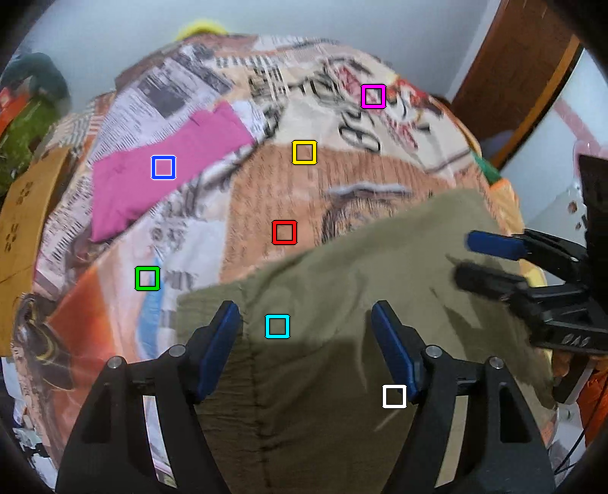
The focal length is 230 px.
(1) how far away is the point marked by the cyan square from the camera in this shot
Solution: approx. 14.5 centimetres
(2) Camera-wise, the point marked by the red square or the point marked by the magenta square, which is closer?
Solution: the point marked by the red square
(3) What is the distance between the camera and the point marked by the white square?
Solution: approx. 11.7 centimetres
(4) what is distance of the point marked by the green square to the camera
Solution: approx. 19.7 centimetres
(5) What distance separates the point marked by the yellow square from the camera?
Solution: approx. 25.7 centimetres
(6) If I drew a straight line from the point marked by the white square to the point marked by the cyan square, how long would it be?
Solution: approx. 9.0 centimetres
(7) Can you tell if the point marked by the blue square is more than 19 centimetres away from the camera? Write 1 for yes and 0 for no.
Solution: 1
